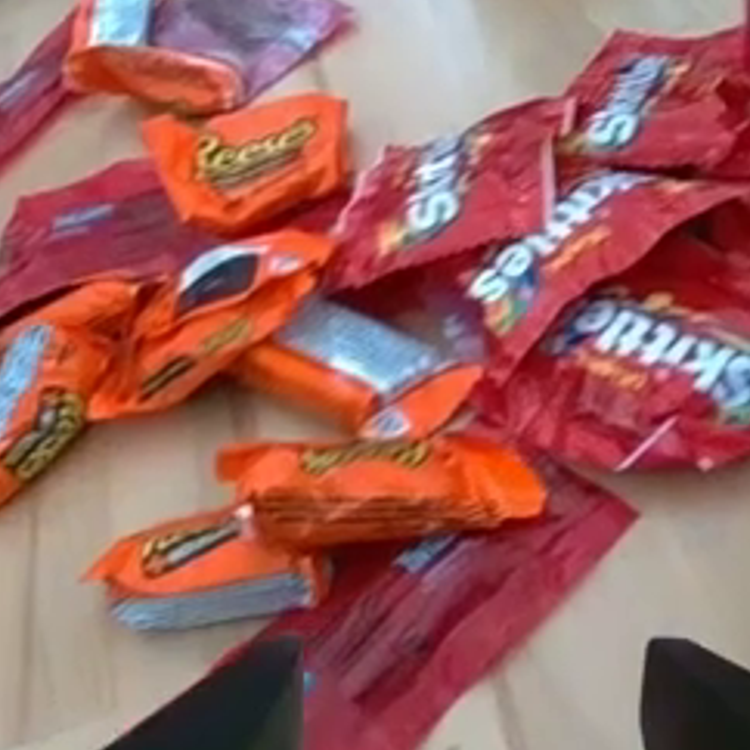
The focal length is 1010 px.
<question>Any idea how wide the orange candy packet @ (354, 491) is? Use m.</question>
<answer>About 0.023 m</answer>
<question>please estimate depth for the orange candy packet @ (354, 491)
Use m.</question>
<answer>About 0.228 m</answer>
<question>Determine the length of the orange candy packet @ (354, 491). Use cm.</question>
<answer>About 7.0 cm</answer>
